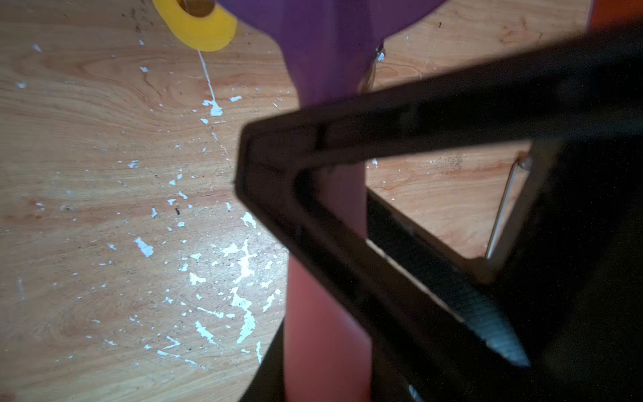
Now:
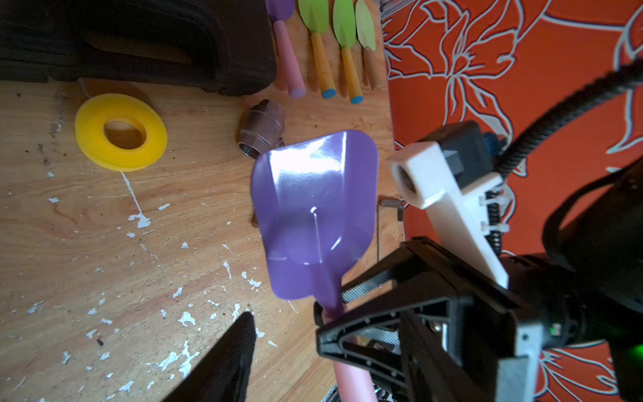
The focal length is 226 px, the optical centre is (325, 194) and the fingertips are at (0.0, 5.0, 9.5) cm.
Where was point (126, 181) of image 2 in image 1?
[203, 62]
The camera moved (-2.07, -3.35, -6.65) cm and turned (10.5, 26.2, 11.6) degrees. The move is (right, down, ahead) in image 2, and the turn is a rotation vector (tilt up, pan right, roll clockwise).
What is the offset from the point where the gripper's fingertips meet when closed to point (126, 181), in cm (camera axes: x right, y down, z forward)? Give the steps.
In image 1: (203, 62)
Lens distortion: small
Corrected for the turn = (203, 62) rotated by (-10.5, -26.2, -11.6) degrees = (-1, 111)
Disparity in x = -1 - 126 = -127 px
Pixels from centre = -1 - 325 = -326 px
Depth = (focal length * move right - pixels from centre * move ahead) / disparity = (226 * (-2.07) - (-326) * (-6.65)) / (-127) = (-467.82 - 2167.9) / (-127) = -2635.72 / (-127) = 20.8 cm
Right of the camera = (x - centre x) * depth / focal length = (126 - 325) * 20.8 / 226 = -18.3 cm
Down from the camera = (y - centre y) * depth / focal length = (181 - 194) * 20.8 / 226 = -1.2 cm
From the fingertips = (right, down, depth) - fingertips = (-18.3, -1.2, 20.8) - (0.0, 5.0, 9.5) = (-18.3, -6.2, 11.3) cm
Between the fingers? no
